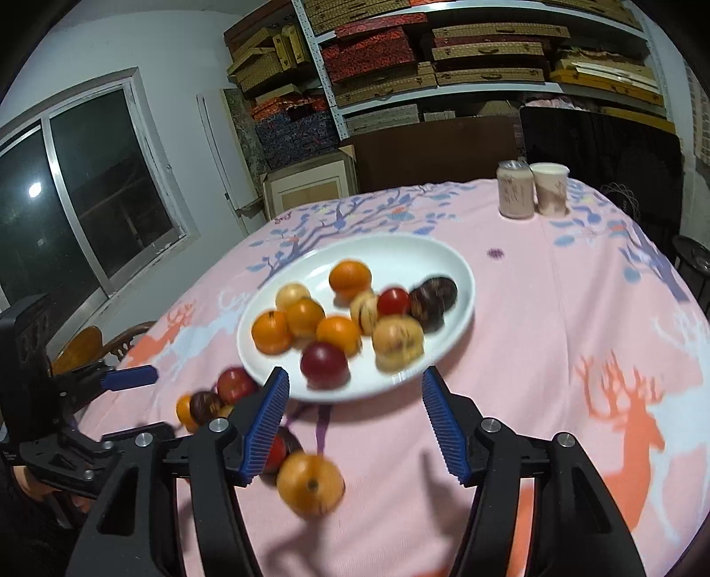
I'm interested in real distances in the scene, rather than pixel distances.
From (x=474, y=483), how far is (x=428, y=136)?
1396mm

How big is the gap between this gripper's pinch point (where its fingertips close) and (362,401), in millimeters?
97

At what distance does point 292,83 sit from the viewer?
1.369 metres

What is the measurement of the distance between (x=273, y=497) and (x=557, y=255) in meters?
0.404

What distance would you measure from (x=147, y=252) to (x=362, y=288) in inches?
54.88

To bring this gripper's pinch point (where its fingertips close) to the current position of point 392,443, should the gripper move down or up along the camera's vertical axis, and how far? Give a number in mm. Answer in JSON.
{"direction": "down", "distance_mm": 65}

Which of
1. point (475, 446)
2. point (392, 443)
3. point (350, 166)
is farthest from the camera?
point (350, 166)

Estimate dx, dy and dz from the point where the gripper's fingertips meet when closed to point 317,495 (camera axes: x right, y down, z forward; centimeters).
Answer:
(-2.5, 8.2, 0.8)

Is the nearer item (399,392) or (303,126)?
(399,392)

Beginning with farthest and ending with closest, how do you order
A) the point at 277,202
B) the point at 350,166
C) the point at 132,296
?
1. the point at 277,202
2. the point at 350,166
3. the point at 132,296

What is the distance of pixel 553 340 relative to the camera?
19.4 cm

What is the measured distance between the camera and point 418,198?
1.804 ft

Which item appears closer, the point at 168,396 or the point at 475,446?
the point at 475,446

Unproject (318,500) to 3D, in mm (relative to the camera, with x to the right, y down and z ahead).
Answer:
(-23, 122, 136)

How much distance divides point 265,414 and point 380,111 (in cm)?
149.5

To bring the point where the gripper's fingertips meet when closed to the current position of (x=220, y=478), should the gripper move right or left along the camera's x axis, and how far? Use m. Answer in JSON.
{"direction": "left", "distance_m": 0.035}

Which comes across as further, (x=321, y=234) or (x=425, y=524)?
(x=321, y=234)

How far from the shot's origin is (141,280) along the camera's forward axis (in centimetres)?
104.0

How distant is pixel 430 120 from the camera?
1102mm

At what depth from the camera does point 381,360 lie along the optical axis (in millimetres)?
214

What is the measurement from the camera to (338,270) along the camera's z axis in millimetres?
294

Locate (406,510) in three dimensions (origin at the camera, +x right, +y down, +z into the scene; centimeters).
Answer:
(3.1, 13.0, 13.3)

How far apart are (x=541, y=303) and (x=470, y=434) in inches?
8.95

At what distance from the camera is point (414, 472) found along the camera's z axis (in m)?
0.154

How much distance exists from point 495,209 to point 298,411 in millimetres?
461

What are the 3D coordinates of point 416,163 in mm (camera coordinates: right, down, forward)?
(297, -694, 1213)

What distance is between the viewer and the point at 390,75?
3.193ft
